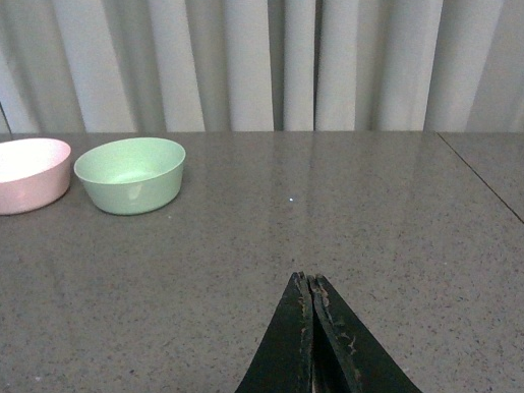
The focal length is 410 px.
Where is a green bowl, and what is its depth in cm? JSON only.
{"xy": [133, 188], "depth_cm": 39.9}
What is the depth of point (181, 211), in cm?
43.6
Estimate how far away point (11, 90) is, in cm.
61.7
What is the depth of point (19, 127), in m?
0.652
